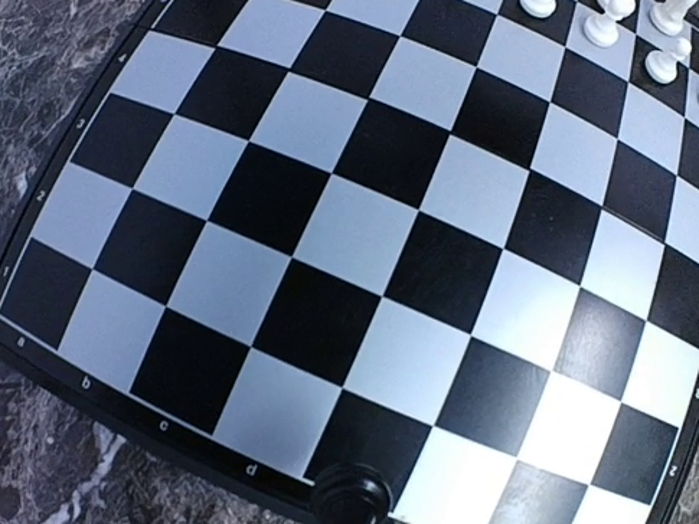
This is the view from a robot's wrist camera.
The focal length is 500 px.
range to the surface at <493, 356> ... 155 mm
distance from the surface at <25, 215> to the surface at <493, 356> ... 177 mm
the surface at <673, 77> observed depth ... 177 mm
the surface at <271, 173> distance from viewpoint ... 165 mm
